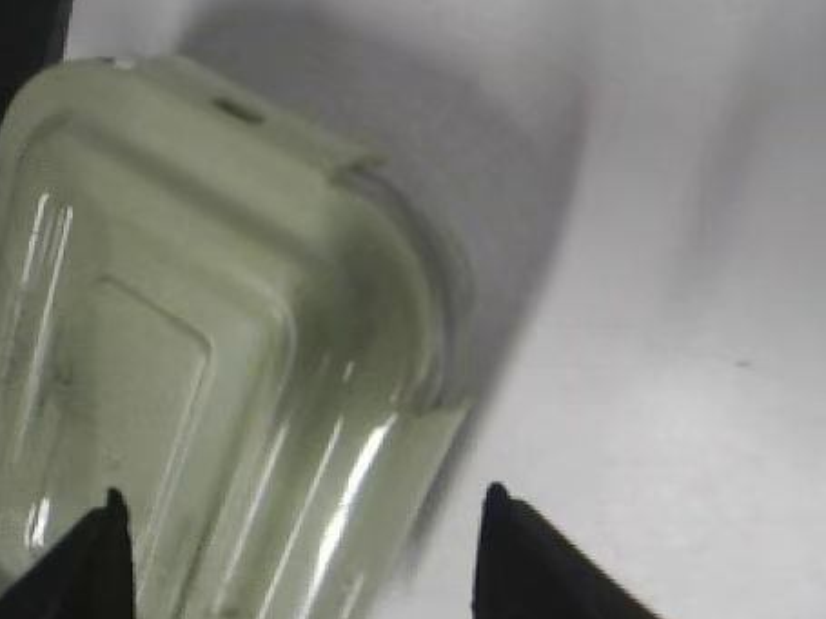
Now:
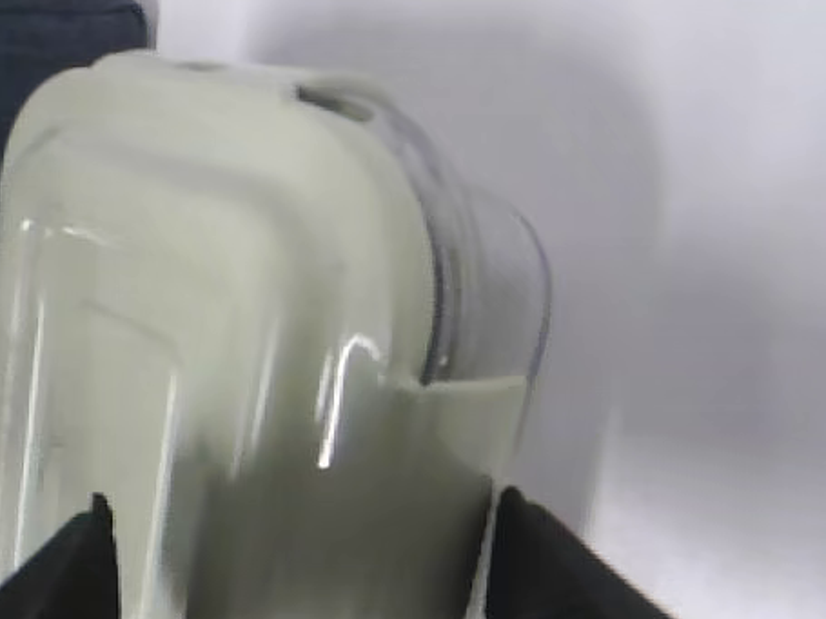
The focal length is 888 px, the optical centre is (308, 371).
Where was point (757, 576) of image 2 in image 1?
[565, 493]
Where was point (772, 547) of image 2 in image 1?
[577, 477]
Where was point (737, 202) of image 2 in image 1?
[591, 254]
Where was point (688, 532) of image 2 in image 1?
[525, 462]
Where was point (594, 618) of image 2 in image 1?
on the gripper
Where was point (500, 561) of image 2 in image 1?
on the gripper
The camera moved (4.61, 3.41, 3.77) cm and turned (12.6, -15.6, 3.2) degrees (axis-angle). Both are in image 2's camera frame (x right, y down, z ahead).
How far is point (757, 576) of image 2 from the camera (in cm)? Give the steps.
Same point in image 1: (565, 493)
Lens distortion: small
Corrected for the turn = (565, 493) rotated by (-12.6, 15.6, -3.2) degrees = (899, 709)
Shift in x = 899 − 757 = 142 px
Pixels from centre = 899 − 308 = 591 px
Depth = (focal length × move right − pixels from centre × move ahead) ÷ shift = (888 × 4.61 − 591 × 3.77) ÷ 142 = (4093.68 − 2228.07) ÷ 142 = 1865.61 ÷ 142 = 13.1 cm
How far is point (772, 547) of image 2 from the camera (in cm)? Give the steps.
Same point in image 1: (577, 477)
Lens distortion: small
Corrected for the turn = (577, 477) rotated by (-12.6, 15.6, -3.2) degrees = (912, 689)
Shift in y = 689 − 547 = 142 px
Pixels from centre = 689 − 371 = 318 px
Depth = (focal length × move down − pixels from centre × move ahead) ÷ shift = (888 × 3.41 − 318 × 3.77) ÷ 142 = (3028.08 − 1198.86) ÷ 142 = 1829.22 ÷ 142 = 12.9 cm
